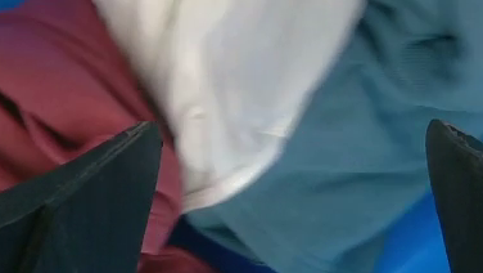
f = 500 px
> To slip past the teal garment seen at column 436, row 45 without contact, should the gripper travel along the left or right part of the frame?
left
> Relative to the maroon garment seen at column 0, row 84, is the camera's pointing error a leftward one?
no
